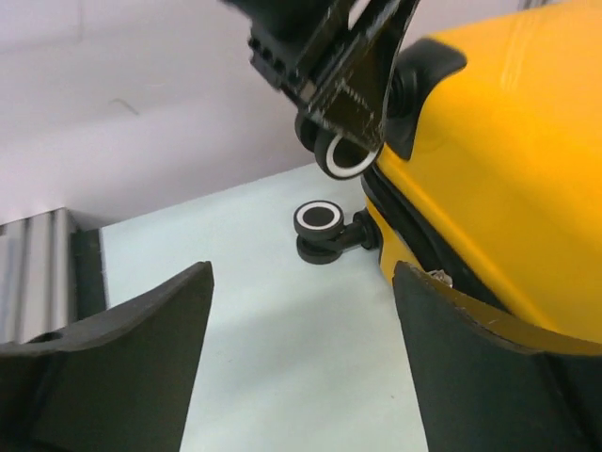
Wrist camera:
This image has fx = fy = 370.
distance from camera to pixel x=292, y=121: 21 inches
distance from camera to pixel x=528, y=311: 8 inches
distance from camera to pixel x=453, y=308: 4 inches
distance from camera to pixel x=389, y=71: 8 inches
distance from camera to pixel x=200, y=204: 19 inches
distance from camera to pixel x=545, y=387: 2 inches
